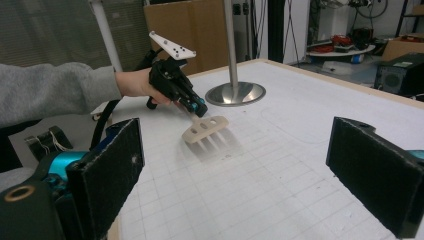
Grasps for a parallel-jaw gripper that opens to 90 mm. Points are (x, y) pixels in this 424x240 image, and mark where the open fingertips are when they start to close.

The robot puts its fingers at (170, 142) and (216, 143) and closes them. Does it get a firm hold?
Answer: No

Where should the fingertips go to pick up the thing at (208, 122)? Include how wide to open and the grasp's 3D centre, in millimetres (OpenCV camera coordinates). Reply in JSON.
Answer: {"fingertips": [[181, 147], [229, 129]], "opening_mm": 88, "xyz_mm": [-8, 30, 360]}

